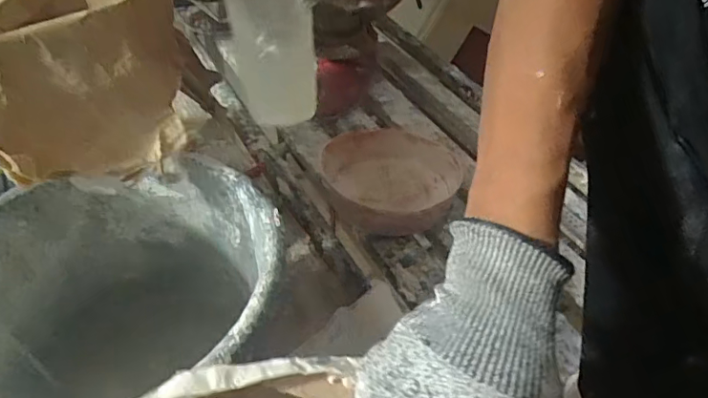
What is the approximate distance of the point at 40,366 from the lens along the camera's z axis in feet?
1.782

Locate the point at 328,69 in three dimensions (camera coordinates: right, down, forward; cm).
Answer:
(-4.7, -24.4, 99.8)

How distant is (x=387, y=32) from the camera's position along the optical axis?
126.1 centimetres

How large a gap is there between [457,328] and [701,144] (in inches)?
7.42

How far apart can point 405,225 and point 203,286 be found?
28.8cm

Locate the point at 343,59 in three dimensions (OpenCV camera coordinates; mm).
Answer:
(-19, -263, 1001)

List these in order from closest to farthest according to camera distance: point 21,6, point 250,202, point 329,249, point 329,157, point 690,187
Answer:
1. point 690,187
2. point 250,202
3. point 21,6
4. point 329,249
5. point 329,157

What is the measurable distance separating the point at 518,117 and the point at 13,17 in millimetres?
526

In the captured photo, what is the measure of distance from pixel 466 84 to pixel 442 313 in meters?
0.879

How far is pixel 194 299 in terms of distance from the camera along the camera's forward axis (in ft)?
2.075

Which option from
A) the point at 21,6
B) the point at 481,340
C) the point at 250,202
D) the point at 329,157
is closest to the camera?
the point at 481,340

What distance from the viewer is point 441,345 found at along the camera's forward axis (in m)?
0.274

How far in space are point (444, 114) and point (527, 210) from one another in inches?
30.27

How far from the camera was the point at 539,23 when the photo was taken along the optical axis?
30.5cm

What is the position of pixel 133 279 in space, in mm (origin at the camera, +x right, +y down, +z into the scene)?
(-241, 88, 606)

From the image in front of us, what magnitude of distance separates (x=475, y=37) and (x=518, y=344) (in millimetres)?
2283

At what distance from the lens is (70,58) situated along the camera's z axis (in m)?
0.450

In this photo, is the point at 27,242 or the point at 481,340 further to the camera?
the point at 27,242

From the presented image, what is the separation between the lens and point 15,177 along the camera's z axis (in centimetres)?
43.9

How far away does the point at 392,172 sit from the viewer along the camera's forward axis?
2.865 ft

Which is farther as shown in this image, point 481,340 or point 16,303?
point 16,303

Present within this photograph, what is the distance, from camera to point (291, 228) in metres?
0.757
